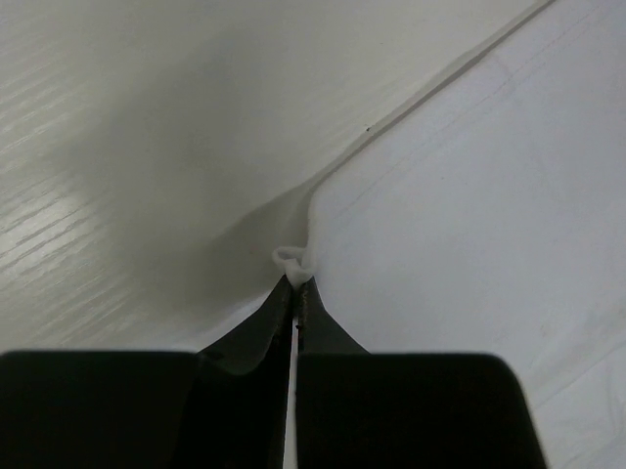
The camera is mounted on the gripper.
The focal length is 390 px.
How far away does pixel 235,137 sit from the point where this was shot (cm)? Approx. 13.7cm
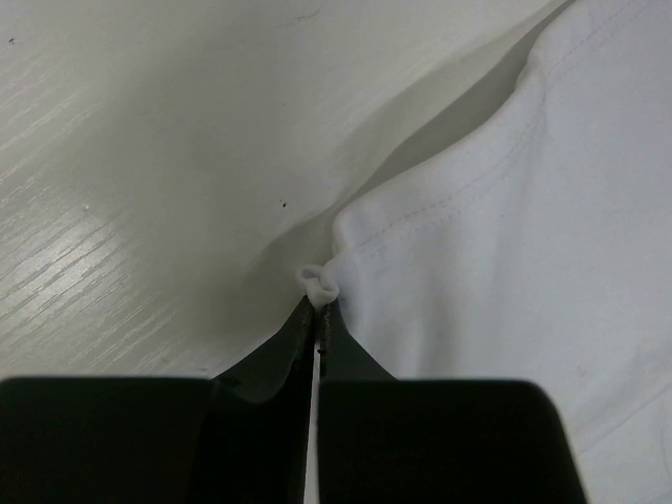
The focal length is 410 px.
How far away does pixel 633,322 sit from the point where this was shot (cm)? Approx. 21.1cm
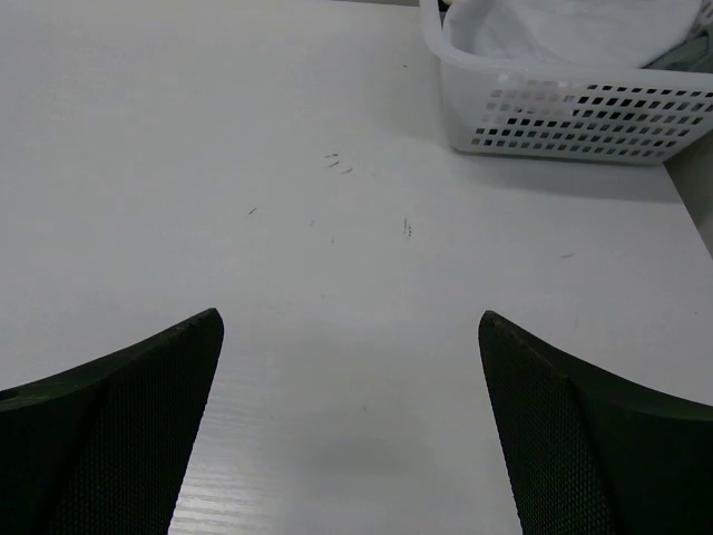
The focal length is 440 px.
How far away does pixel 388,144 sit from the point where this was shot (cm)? Approx. 37.7cm
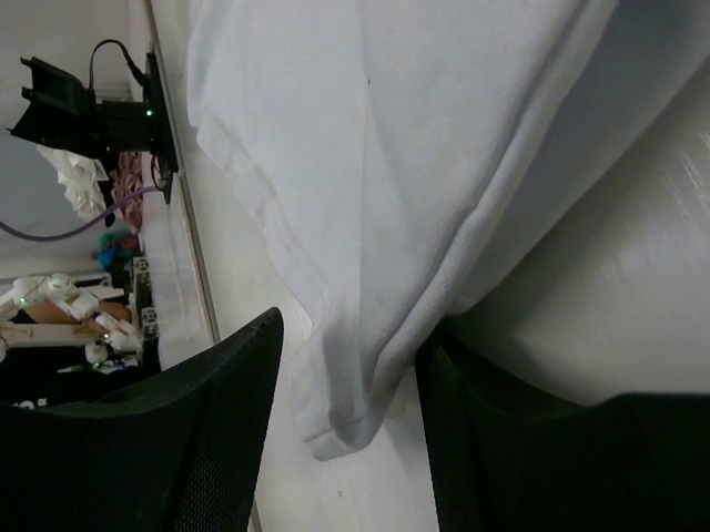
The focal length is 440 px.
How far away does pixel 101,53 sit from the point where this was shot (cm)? Approx. 75.3cm
